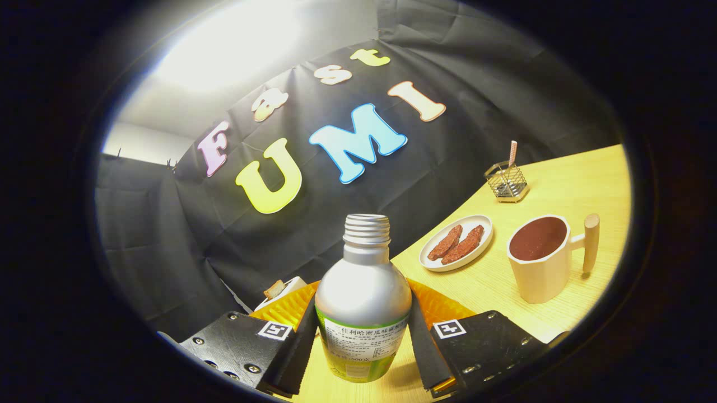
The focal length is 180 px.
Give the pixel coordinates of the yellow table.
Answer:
[582, 184]

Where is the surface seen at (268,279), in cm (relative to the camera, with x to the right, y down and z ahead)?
(-43.5, 36.2, 68.7)

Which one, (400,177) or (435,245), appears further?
(400,177)

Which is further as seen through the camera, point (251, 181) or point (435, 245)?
point (251, 181)

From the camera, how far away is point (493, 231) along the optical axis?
362 mm

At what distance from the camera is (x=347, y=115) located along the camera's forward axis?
69.3 cm

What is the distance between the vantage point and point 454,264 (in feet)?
1.08

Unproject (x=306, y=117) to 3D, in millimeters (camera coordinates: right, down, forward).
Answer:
(-260, -462, 692)

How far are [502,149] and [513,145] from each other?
16.62 inches

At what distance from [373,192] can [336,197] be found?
14.0 cm

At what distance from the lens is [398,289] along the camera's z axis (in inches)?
3.85

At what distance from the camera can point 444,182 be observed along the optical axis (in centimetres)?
69.2

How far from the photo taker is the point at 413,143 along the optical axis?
27.24 inches

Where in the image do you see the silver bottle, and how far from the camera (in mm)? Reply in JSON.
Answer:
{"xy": [363, 296], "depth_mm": 89}

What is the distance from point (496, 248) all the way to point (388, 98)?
31.17 inches

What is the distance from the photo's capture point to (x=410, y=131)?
2.270 feet

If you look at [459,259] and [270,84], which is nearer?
[459,259]

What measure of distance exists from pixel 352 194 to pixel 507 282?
1.949 ft

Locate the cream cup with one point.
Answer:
[542, 260]

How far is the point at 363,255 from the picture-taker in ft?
0.33
